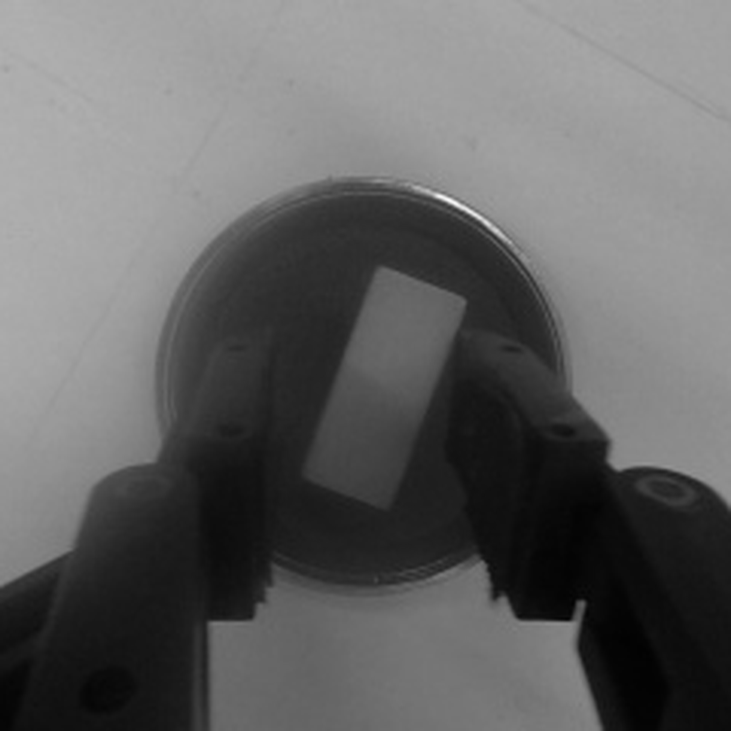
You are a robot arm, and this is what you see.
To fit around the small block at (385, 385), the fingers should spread 1.4 cm.
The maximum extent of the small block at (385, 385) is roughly 3.5 cm.
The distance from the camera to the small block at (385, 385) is 9.8 cm.
